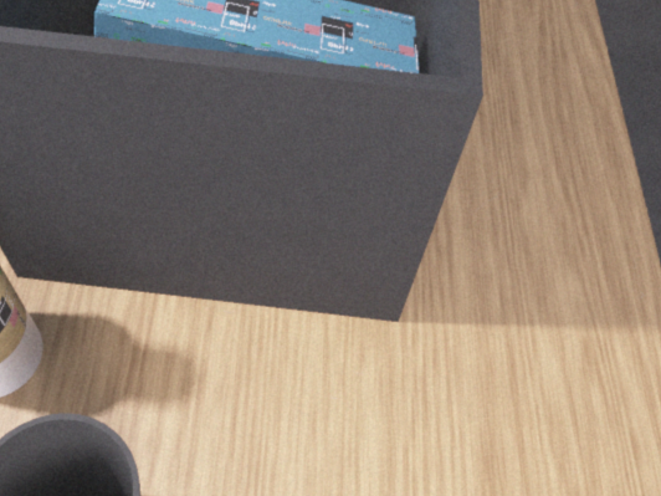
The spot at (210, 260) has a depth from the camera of 44.7 cm.
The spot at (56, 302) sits 48.2 cm from the camera.
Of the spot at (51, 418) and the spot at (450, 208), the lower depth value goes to the spot at (51, 418).
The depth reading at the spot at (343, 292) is 46.8 cm.
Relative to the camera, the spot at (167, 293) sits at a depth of 49.1 cm.
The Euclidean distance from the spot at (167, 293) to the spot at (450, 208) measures 21.7 cm.
